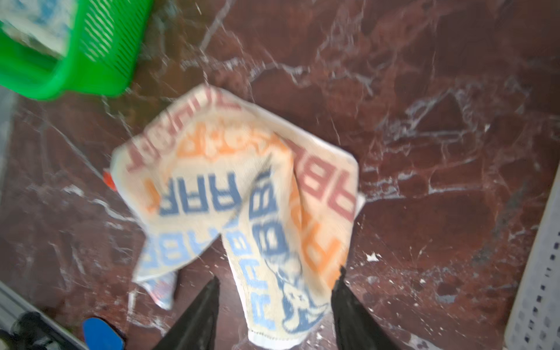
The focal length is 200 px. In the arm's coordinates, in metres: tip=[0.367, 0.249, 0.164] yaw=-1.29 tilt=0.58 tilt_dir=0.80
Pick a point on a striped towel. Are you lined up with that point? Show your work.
Striped towel: pixel (236, 187)
Where the gripper would land: (305, 229)
Error right in the picture ~ -0.071 m
Error up in the picture ~ 0.042 m
Picture right, in the arm's axes = (cos(yaw), sin(yaw)) = (cos(-1.29), sin(-1.29)) = (0.277, -0.961)
Picture up, in the arm's axes = (-sin(yaw), cos(yaw)) = (0.961, 0.277)
Move = error right * picture right + error up * picture up = -0.071 * (0.277, -0.961) + 0.042 * (0.961, 0.277) = (0.021, 0.080) m
Goal = tip + move = (0.367, 0.249) + (0.021, 0.080) = (0.388, 0.329) m
Length of the move = sqrt(0.021**2 + 0.080**2) = 0.083 m
Lined up (within 0.02 m)? 0.083 >= 0.02, so no
